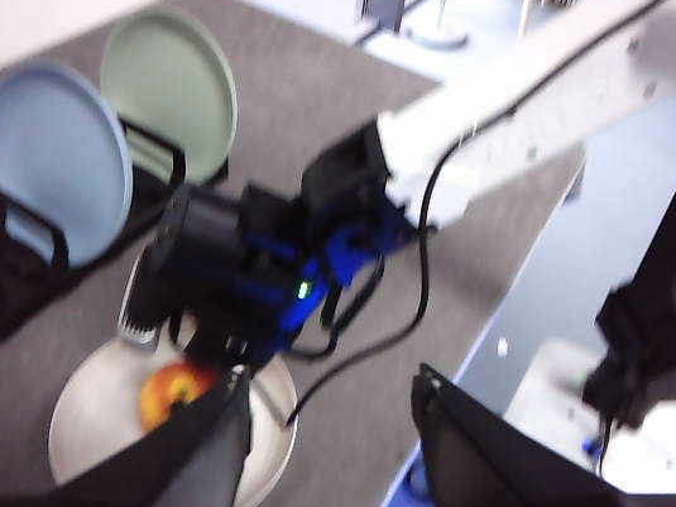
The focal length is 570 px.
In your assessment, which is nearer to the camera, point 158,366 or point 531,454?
point 531,454

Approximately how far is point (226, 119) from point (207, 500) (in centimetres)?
59.1

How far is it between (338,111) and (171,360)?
474 millimetres

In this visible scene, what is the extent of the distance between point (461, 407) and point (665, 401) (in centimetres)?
47.4

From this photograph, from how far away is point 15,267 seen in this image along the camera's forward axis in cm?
58.3

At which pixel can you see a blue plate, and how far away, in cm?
[56,159], 59.2 cm

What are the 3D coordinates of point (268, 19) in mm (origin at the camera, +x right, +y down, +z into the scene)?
(-123, -415, 1032)

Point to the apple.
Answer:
[169, 396]

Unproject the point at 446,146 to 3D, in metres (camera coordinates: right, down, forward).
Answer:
(0.063, -0.062, 0.336)

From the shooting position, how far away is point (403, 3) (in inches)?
99.97

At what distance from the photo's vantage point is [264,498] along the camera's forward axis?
1.531 ft

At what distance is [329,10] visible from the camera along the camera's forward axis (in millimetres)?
1597

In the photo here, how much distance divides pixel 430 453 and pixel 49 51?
3.200 feet

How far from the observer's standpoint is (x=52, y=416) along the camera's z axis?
500mm

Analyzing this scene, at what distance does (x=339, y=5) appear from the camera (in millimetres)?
1631

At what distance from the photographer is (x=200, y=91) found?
25.95 inches

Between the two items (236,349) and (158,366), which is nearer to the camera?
(236,349)

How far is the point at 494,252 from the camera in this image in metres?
0.688

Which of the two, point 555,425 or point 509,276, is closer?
point 555,425
